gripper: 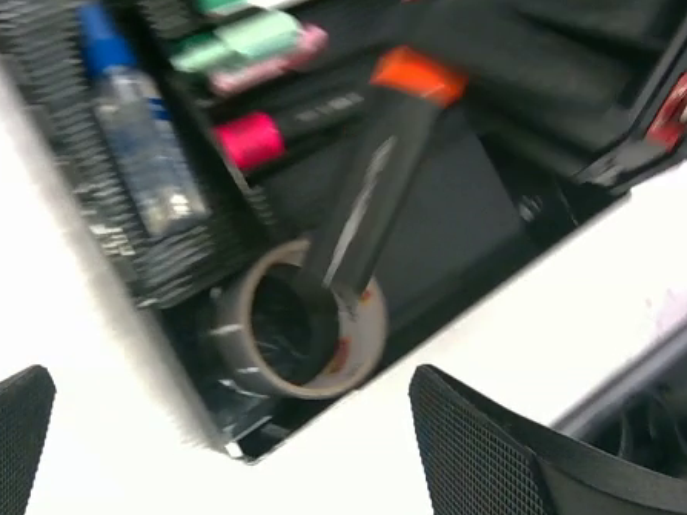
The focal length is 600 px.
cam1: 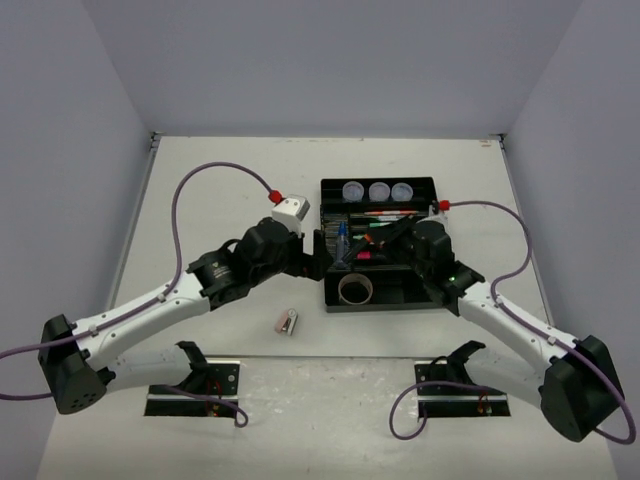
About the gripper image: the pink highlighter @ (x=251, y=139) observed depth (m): 0.343
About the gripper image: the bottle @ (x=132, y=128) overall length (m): 0.130
